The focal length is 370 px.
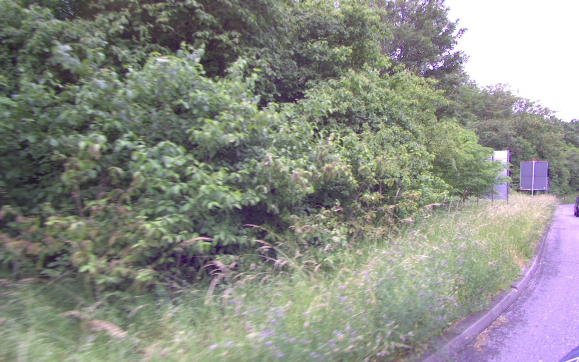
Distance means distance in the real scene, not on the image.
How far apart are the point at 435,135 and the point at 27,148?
38.8ft

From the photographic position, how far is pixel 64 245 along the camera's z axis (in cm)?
346

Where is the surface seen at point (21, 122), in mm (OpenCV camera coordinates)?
(-3167, -666, 4148)

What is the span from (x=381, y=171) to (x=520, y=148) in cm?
5283

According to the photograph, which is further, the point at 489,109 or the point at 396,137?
the point at 489,109

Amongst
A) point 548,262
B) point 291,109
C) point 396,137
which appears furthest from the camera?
point 548,262

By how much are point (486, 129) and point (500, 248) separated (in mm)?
51273

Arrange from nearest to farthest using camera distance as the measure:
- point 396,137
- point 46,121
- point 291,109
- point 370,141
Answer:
point 46,121, point 291,109, point 370,141, point 396,137

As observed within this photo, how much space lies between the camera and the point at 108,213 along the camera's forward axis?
3.79m

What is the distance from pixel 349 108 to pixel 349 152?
1490 mm

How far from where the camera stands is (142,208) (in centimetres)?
329

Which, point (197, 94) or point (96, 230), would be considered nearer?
point (96, 230)

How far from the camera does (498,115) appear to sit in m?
53.1

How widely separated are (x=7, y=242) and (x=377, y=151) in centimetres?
543

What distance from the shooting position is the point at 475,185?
16044 mm

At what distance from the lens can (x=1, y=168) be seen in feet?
13.4

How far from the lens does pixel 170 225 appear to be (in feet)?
12.1

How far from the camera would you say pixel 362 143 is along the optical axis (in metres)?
6.29

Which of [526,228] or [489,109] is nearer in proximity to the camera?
[526,228]

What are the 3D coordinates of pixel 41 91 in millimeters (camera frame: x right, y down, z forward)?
(-2905, -1007, 4131)

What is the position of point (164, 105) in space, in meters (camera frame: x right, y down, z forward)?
(-1.55, -0.90, 4.46)

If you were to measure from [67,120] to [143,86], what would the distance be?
131cm

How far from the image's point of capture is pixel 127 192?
3.11 m
